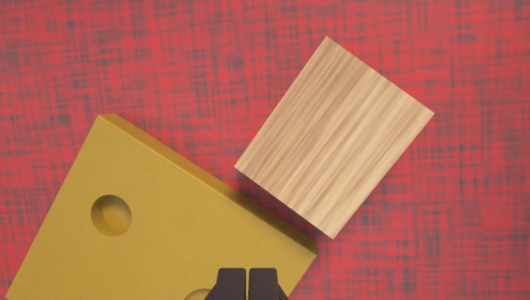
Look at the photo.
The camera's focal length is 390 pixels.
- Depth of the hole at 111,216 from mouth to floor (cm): 1 cm
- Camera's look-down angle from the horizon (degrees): 79°
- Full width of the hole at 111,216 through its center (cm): 2 cm
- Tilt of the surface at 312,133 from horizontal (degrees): 0°
